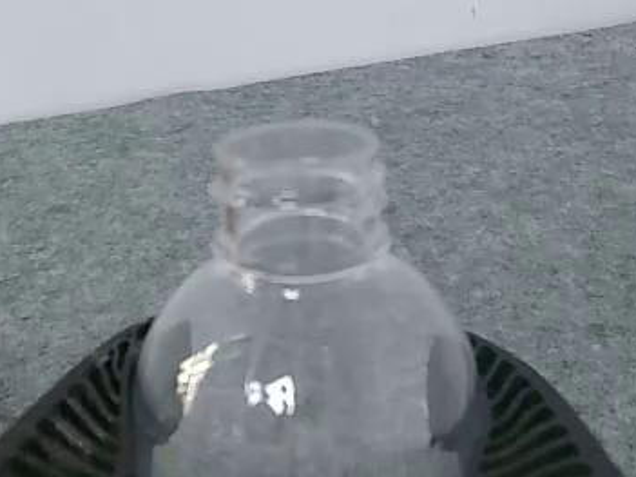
(1) At what distance from the camera does pixel (53, 227) appear? Use mm. Reply in plain English.
Solution: Pixel (53, 227) is at a depth of 417 millimeters.
(2) How much distance separates the camera from pixel (433, 465)? Use mm. Reply in plain English.
Solution: Relative to the camera, pixel (433, 465) sits at a depth of 102 millimeters.
(3) Pixel (241, 29) and pixel (62, 233): which is further from the camera? Reply in plain English.
Solution: Between pixel (241, 29) and pixel (62, 233), the greater distance from the camera belongs to pixel (241, 29).
(4) For my depth test, please say which of pixel (472, 305) and pixel (327, 86) is the farther object. Reply in plain English.
Solution: Between pixel (472, 305) and pixel (327, 86), the greater distance from the camera belongs to pixel (327, 86).
